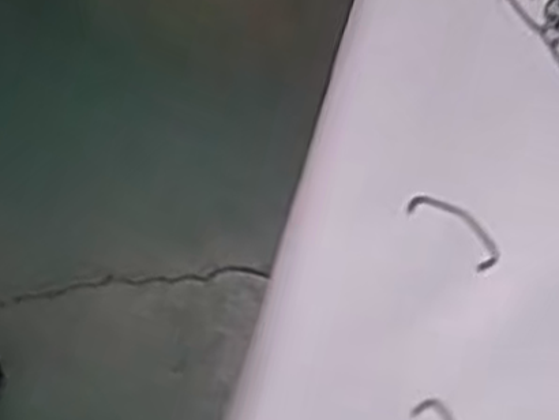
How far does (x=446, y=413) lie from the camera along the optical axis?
39.0 cm

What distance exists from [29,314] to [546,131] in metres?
1.00

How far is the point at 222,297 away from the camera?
1.33 meters

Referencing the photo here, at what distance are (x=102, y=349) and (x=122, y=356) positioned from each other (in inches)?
1.07

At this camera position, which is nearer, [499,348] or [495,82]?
[499,348]

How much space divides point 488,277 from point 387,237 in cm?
4.2

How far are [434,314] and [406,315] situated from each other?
1.1 centimetres

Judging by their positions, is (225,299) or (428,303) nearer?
(428,303)

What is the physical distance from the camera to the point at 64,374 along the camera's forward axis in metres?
1.30

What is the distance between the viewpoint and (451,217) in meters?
0.44

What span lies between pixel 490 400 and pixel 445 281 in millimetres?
51

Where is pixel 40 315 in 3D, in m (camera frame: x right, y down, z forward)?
(-0.297, 0.131, 1.352)

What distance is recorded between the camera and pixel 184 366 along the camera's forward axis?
4.211 ft

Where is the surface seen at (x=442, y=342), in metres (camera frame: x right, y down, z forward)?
(0.060, 0.049, 0.404)

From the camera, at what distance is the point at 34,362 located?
1.31 metres

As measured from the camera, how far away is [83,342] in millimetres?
1328

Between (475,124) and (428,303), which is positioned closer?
(428,303)

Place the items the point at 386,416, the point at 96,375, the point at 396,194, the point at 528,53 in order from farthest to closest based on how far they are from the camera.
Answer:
the point at 96,375, the point at 528,53, the point at 396,194, the point at 386,416

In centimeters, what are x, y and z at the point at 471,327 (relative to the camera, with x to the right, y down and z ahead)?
(7.2, 4.4, 41.0)

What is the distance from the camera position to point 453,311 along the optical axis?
0.41 meters

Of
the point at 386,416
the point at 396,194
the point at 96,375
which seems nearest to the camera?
the point at 386,416

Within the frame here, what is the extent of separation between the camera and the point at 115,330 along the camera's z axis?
133.9 cm

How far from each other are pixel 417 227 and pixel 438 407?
7.9 centimetres
